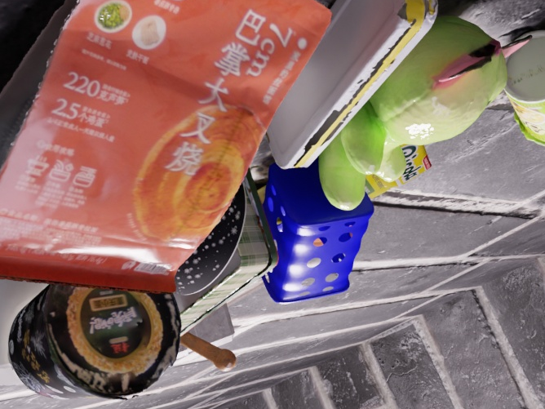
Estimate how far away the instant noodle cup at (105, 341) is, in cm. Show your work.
Edge pixels: (9, 335), (178, 350)
Real size: about 15.8 cm
Size in the image = sqrt((178 - 9)^2 + (350 - 335)^2) = 170 px
Focal length: about 750 px
Depth = focal length * real size / size in the image = 750 * 15.8 / 170 = 69.7 cm
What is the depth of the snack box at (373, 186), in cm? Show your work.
Edge pixels: (261, 200), (428, 155)
Real size: about 18.3 cm
Size in the image = sqrt((428 - 261)^2 + (200 - 155)^2) = 173 px
Depth = focal length * real size / size in the image = 750 * 18.3 / 173 = 79.3 cm
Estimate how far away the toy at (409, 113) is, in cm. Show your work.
Edge pixels: (487, 34), (338, 208)
Real size: about 18.5 cm
Size in the image = sqrt((487 - 338)^2 + (208 - 34)^2) = 229 px
Depth = focal length * real size / size in the image = 750 * 18.5 / 229 = 60.6 cm
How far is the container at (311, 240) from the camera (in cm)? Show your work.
Edge pixels: (316, 161), (316, 297)
Real size: about 12.9 cm
Size in the image = 297 - 161 = 136 px
Depth = focal length * real size / size in the image = 750 * 12.9 / 136 = 71.1 cm
